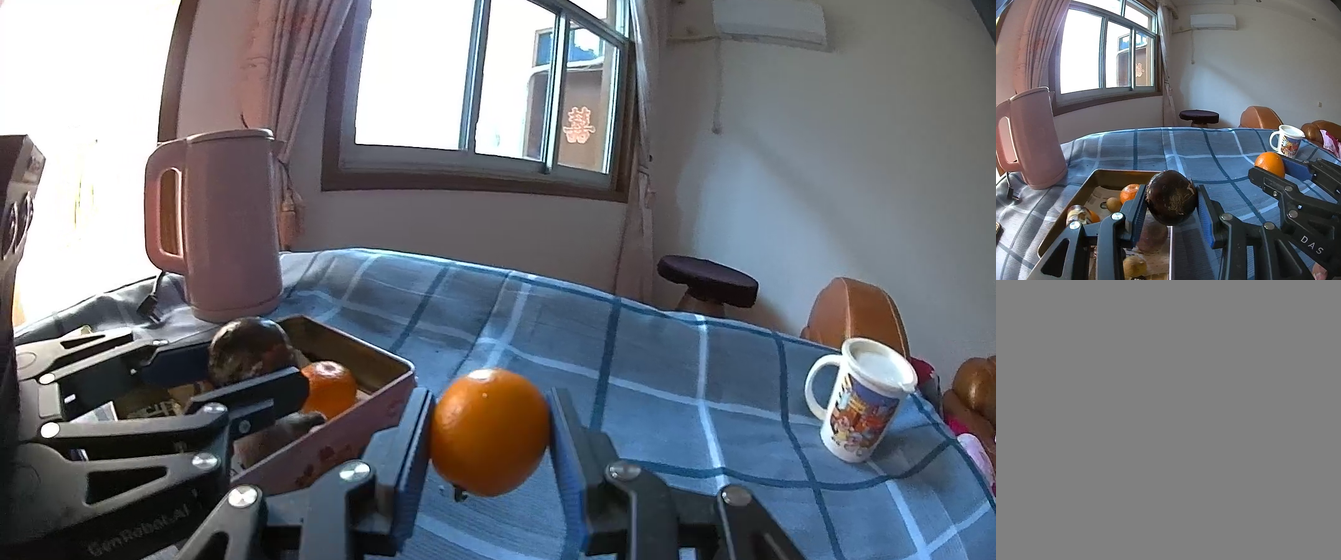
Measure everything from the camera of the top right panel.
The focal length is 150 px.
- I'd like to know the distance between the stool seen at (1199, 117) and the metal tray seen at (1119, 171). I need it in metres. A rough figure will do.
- ~1.9 m
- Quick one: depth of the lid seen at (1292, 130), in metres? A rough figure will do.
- ~0.4 m
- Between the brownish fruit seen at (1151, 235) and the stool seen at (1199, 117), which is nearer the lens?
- The brownish fruit
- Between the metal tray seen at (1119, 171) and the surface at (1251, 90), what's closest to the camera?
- The metal tray seen at (1119, 171)
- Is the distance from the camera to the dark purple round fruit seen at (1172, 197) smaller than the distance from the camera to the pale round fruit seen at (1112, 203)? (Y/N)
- Y
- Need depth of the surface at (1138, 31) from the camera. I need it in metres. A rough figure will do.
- ~1.6 m
